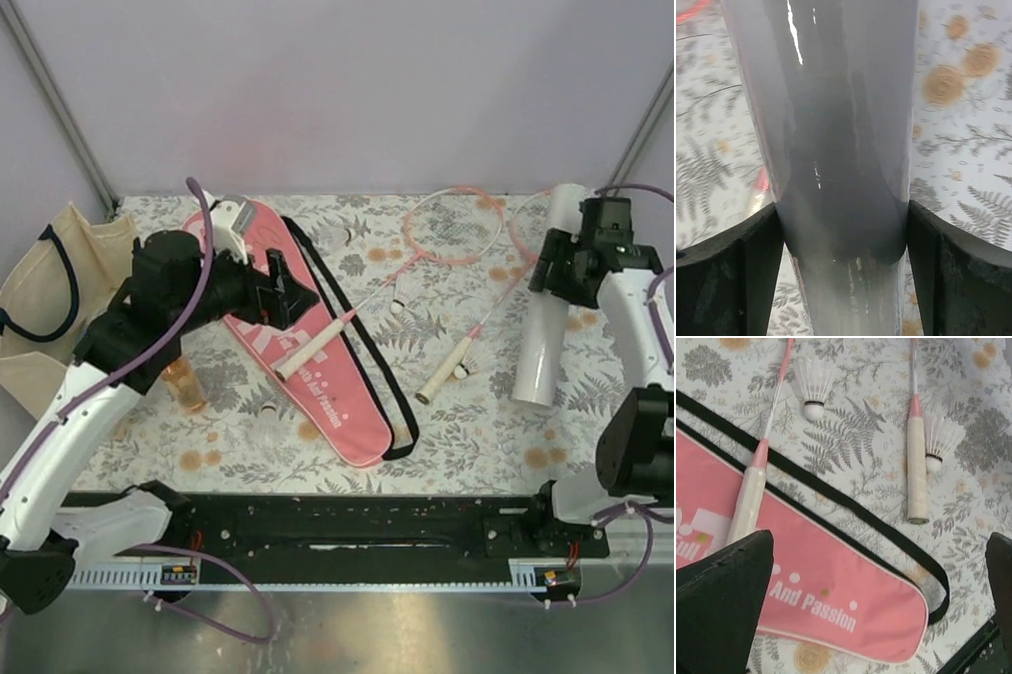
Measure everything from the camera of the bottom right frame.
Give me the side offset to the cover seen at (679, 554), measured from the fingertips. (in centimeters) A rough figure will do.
It comes to 21 centimeters to the left.

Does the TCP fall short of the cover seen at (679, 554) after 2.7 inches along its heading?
Yep.

